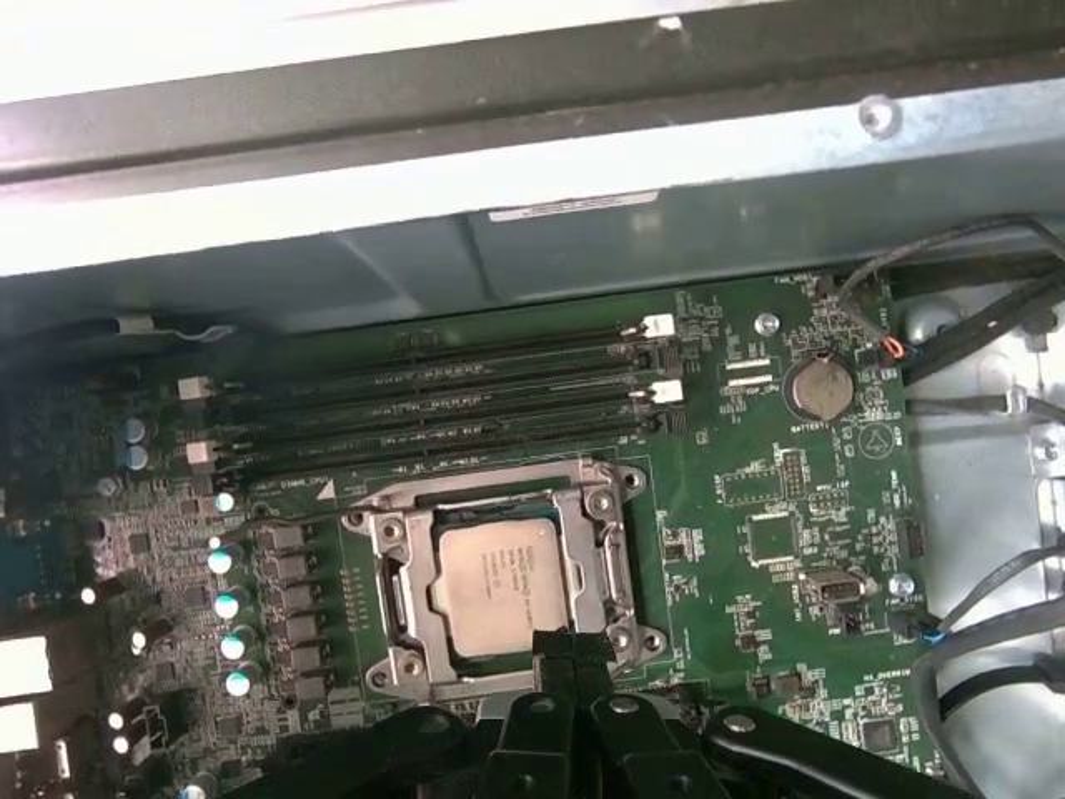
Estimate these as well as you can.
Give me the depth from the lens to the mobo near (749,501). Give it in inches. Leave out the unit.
9.0
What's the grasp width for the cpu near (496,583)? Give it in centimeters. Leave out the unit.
4.4
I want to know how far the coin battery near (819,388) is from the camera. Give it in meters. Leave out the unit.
0.222
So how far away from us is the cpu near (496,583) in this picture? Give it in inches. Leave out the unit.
8.7
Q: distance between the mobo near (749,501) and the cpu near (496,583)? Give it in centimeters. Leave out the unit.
9.2
